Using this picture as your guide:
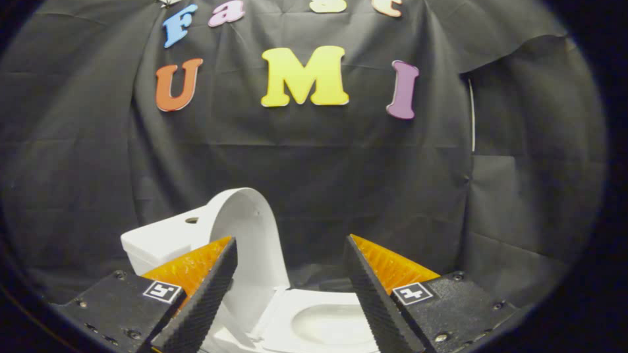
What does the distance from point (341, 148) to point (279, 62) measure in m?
0.54

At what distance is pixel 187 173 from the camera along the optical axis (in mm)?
953

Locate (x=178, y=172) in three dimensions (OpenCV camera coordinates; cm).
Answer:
(-69.9, -1.0, 94.0)

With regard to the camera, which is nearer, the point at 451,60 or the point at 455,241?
the point at 451,60

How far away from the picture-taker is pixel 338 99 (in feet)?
2.83

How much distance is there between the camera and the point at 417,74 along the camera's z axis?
0.81 metres

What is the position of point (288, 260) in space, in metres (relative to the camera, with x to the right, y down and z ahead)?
(-0.132, 0.541, 1.093)

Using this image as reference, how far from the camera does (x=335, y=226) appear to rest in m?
1.02

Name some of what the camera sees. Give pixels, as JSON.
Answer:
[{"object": "flush button", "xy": [191, 221]}, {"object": "seat ring", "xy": [290, 319]}, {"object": "white toilet", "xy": [322, 325]}, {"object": "white cistern", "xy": [164, 240]}]

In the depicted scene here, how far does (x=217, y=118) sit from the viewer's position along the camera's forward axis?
35.25 inches

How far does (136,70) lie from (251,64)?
0.79 m

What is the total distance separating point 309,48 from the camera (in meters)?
0.81

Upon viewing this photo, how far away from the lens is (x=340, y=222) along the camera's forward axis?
1016 mm

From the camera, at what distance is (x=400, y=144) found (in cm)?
90.6

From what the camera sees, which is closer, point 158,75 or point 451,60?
point 451,60

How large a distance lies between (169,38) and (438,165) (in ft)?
5.40

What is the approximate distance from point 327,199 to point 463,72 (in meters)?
0.95
